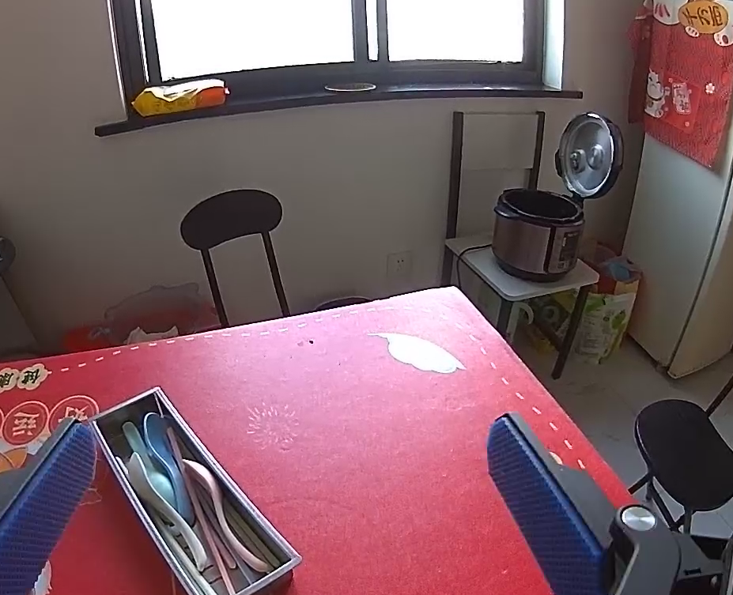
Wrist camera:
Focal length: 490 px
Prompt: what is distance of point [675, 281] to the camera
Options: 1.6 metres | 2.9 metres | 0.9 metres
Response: 1.6 metres

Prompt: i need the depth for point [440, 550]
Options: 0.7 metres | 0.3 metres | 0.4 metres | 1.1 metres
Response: 0.4 metres

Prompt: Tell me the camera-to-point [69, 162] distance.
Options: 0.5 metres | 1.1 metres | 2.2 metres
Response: 1.1 metres

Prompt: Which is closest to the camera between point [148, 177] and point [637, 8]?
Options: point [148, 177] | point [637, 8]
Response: point [148, 177]

